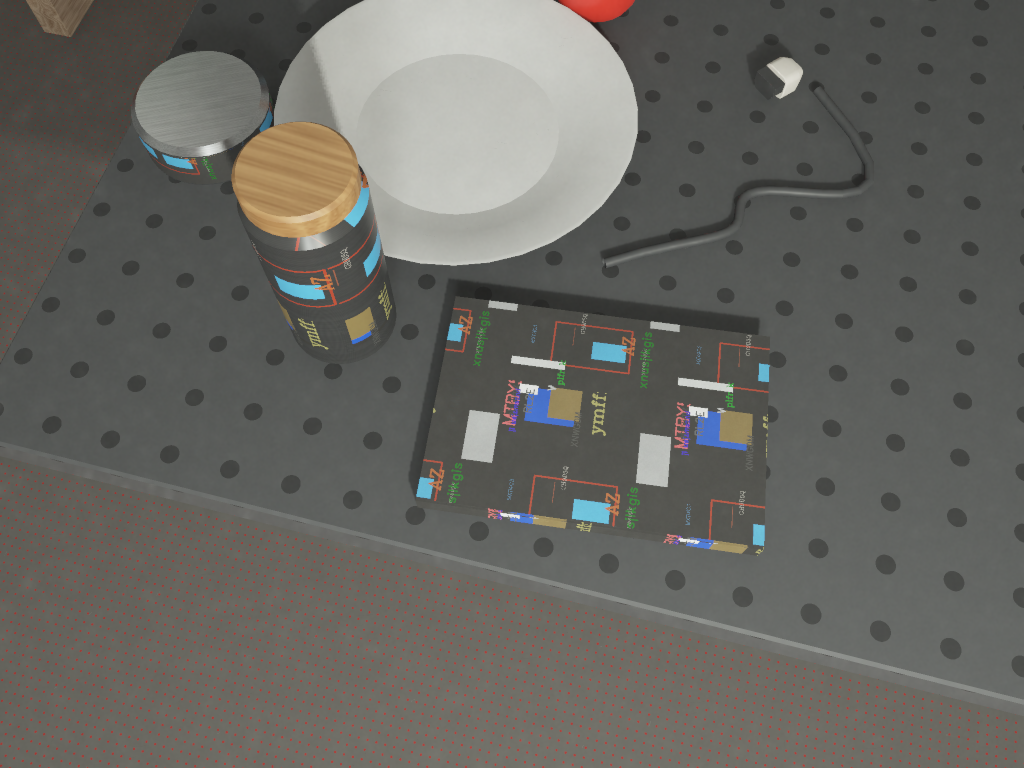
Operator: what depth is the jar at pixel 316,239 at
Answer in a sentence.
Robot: I'd estimate 0.411 m.
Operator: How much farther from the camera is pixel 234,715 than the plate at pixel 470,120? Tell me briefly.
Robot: Approximately 0.470 m.
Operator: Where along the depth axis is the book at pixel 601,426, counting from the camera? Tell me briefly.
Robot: Approximately 0.495 m.
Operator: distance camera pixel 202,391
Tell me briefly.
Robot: Roughly 0.517 m.
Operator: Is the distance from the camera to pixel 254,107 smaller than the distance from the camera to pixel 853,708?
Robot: Yep.
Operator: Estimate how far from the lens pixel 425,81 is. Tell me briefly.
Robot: Somewhere near 0.609 m.
